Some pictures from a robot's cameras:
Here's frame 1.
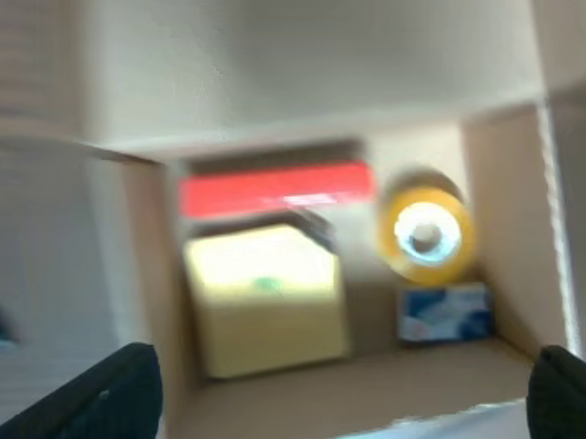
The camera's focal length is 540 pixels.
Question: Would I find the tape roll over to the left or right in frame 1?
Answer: right

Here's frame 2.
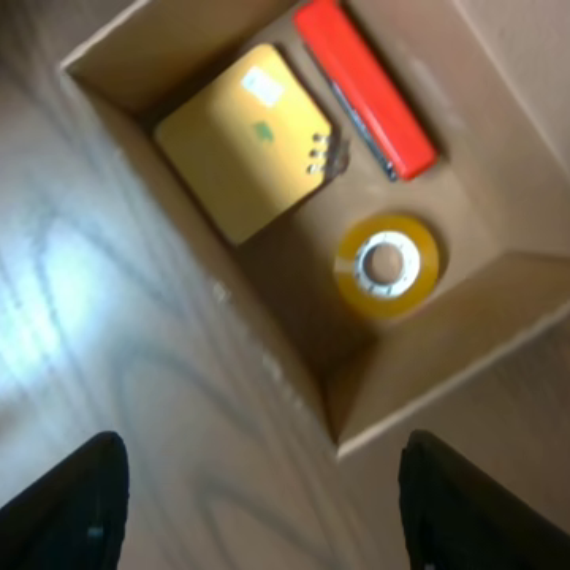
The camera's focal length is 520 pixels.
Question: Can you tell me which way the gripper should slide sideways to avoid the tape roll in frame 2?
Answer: left

